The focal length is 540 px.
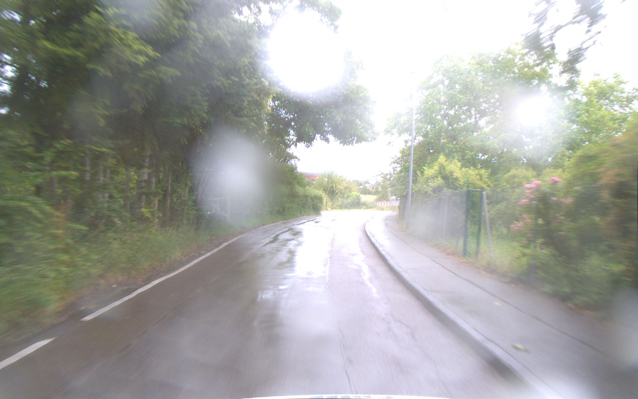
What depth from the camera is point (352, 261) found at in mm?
12823

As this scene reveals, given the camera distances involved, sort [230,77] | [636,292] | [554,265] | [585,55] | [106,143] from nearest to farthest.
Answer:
[585,55]
[636,292]
[554,265]
[106,143]
[230,77]

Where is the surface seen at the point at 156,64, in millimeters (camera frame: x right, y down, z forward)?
(-2536, -1902, 8113)

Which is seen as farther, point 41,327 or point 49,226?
point 49,226

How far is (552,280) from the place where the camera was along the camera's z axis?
773 centimetres

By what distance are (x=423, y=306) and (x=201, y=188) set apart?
11.6 metres

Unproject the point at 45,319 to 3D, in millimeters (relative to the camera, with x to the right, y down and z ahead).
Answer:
(-3055, 1285, 5869)

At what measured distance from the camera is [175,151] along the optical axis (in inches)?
571

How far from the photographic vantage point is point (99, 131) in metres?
8.75

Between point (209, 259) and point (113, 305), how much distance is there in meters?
4.99

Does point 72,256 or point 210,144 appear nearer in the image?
point 72,256

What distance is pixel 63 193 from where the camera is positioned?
29.8ft

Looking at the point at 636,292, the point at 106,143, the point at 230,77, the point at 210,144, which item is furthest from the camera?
the point at 210,144

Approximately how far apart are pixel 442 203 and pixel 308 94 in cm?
556

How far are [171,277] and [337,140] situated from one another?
9.62m

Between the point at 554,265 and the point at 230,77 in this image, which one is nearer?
the point at 554,265

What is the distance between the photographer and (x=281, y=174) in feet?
101

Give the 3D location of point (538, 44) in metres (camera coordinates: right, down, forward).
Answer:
(1.77, -1.20, 4.43)

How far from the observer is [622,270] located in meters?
6.10

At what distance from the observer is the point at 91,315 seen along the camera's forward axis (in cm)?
733

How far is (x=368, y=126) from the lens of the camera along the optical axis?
1960 cm

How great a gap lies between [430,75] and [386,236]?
36.9 ft

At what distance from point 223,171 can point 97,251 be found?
9.46 metres
